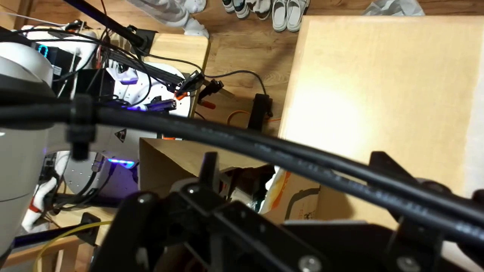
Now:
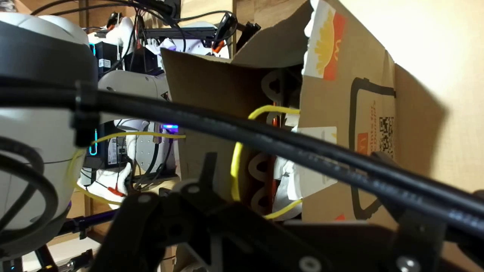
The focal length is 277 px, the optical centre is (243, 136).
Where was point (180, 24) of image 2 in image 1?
[147, 59]
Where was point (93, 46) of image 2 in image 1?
[46, 48]
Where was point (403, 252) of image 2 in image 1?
on the gripper
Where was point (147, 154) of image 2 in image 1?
[78, 174]
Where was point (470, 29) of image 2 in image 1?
hidden
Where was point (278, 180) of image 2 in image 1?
hidden
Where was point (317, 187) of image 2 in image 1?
out of view
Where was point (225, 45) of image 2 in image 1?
[188, 96]
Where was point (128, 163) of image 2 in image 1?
[54, 178]
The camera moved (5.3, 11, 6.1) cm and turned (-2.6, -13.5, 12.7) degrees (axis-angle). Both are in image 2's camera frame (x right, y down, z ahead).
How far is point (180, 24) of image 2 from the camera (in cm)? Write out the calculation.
Match in image 1: (147, 59)
Lens distortion: small
Corrected for the turn = (147, 59) rotated by (2.6, 13.5, -12.7) degrees = (200, 65)
Parallax in y = 65 - 24 = 41 px
Pixels from centre = 65 - 136 = -71 px
Depth = (focal length * move down - pixels from centre * move ahead) / parallax = (277 * 11 - (-71) * 6.1) / 41 = (3047 - (-433.1)) / 41 = 3480.1 / 41 = 84.9 cm
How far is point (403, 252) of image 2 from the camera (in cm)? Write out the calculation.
Match in image 1: it moves with the camera, so can't triangulate
Estimated depth ≈ 7.3 cm
